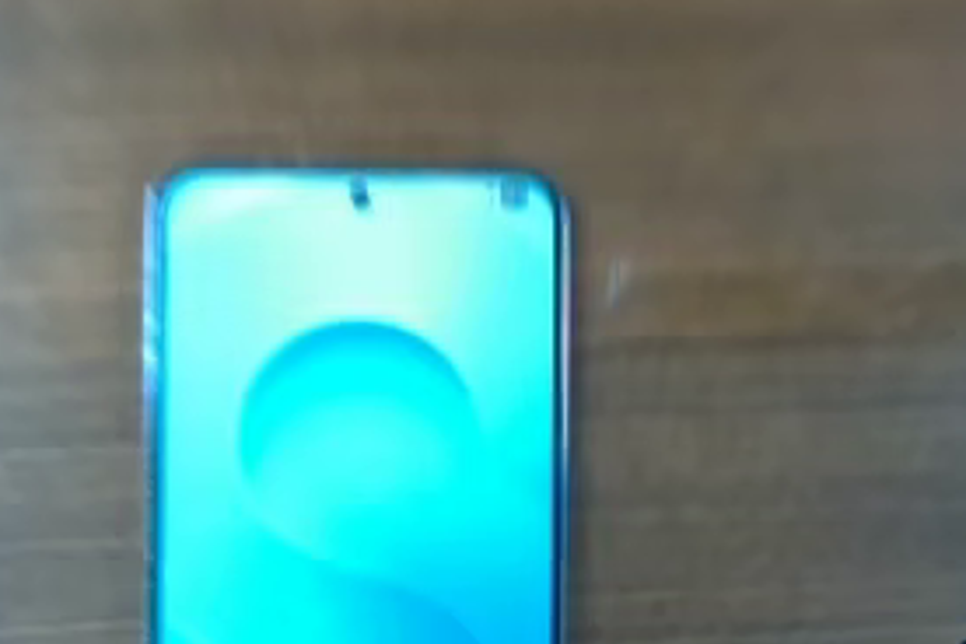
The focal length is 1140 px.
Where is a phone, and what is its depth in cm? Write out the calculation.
Location: (351, 288)
Edge pixels: (148, 545), (561, 549)
Size in the image = sqrt((561 - 148)^2 + (549 - 545)^2) = 413 px
Physical size ≈ 7.1 cm
Depth = focal length * physical size / size in the image = 1140 * 7.1 / 413 = 19.6 cm
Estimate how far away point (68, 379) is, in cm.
19.7
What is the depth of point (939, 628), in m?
0.20
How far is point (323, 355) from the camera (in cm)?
19.6
